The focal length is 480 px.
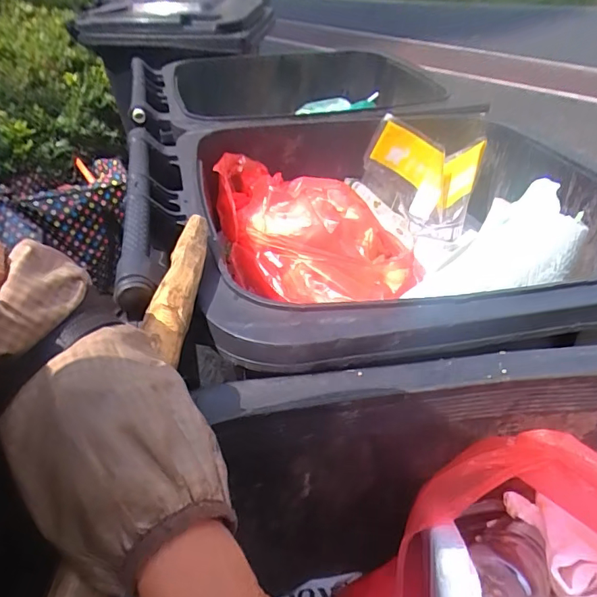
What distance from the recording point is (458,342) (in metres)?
0.42

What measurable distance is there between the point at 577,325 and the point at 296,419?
28.2 centimetres

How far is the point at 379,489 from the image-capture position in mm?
462

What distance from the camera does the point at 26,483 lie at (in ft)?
0.77

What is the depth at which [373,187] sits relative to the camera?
89.5 cm

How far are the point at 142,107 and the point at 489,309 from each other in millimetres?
643

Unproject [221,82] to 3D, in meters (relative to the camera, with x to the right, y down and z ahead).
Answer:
(-0.167, -0.468, 1.029)

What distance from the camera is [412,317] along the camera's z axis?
16.66 inches

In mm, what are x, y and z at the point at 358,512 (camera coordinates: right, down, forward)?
(61, 214, 477)

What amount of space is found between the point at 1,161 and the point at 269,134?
1.30 metres

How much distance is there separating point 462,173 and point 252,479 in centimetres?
66.9

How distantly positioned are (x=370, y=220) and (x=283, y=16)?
2286 millimetres

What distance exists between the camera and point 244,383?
1.300ft

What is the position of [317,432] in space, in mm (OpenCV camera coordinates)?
(16, 110, 391)

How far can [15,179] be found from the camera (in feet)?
5.28

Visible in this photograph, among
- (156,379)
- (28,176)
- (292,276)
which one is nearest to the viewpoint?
(156,379)

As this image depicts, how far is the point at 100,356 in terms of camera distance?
268mm

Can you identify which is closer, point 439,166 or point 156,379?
point 156,379

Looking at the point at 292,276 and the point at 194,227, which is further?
the point at 292,276

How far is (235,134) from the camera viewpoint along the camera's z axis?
0.75 m

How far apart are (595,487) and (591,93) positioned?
1.50 m

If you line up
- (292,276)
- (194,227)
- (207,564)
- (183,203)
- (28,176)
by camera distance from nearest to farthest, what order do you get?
(207,564), (194,227), (183,203), (292,276), (28,176)

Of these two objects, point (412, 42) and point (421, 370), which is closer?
point (421, 370)
